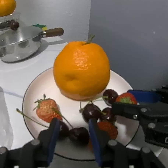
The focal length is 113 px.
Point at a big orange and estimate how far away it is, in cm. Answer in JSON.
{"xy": [81, 70], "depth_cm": 14.2}
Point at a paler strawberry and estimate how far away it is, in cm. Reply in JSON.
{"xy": [46, 109], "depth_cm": 14.9}
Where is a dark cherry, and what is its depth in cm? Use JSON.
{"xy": [79, 134], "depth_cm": 13.1}
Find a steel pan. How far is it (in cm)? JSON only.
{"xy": [17, 46], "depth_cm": 24.8}
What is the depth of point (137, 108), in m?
0.11
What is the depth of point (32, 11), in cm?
45.0
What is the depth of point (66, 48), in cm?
15.4
